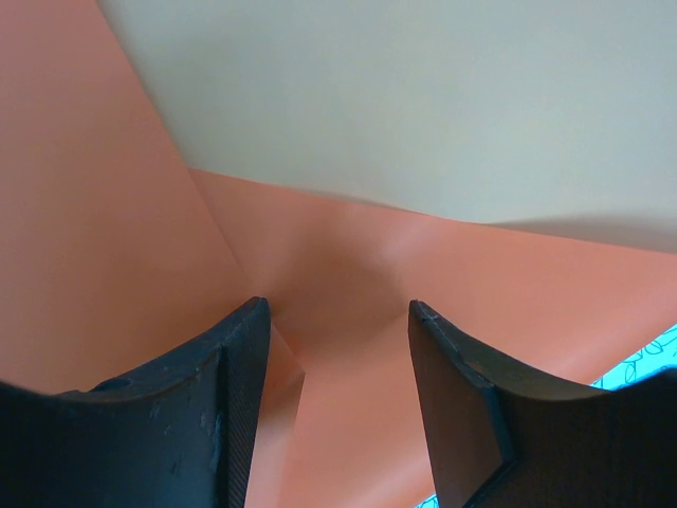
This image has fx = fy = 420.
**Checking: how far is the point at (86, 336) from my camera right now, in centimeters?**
14.1

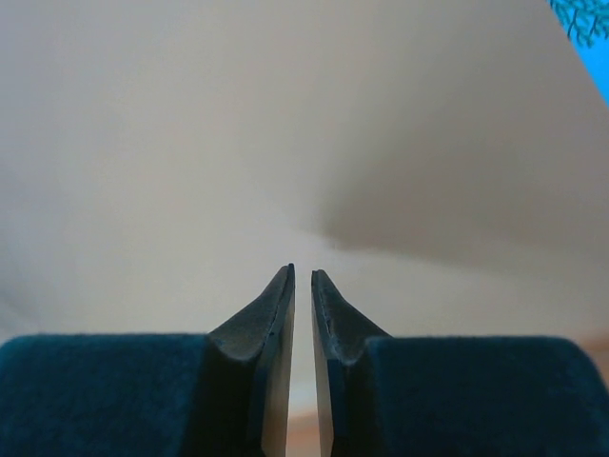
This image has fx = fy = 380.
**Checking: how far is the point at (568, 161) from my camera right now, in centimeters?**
11.6

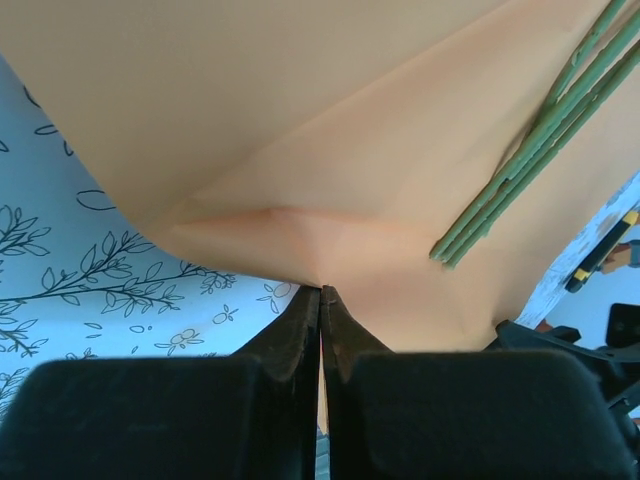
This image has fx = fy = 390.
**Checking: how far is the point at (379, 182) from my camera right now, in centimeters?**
15.3

